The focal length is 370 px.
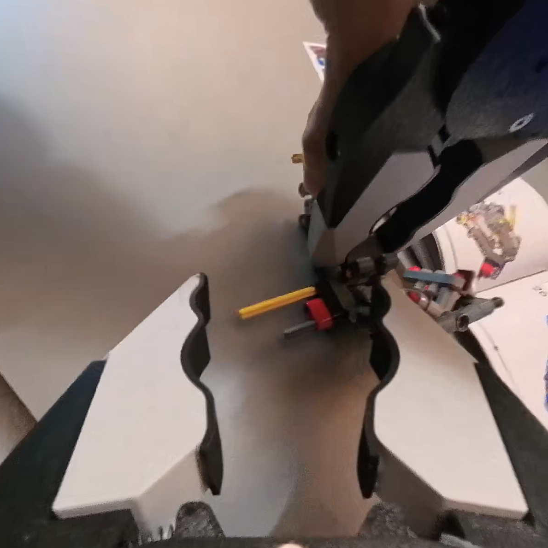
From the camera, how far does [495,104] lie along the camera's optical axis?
9.3 centimetres

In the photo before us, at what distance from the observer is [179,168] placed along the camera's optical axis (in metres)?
0.216

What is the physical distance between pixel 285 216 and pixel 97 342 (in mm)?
118

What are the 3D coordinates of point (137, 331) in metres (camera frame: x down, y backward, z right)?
(0.016, -0.101, -0.037)

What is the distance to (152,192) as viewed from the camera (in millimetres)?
202

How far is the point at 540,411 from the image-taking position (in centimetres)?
18.4

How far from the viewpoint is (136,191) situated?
20.0 cm

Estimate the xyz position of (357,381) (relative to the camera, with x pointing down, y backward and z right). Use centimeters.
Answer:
(5.3, -17.5, 4.1)

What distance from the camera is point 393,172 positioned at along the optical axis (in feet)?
0.375

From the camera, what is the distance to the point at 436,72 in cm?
8.3

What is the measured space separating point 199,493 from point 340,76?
11.2 cm

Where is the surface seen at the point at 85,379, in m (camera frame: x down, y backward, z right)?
(0.024, -0.084, -0.042)

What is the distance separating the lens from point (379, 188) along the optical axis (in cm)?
12.2

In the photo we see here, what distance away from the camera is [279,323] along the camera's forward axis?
181 mm
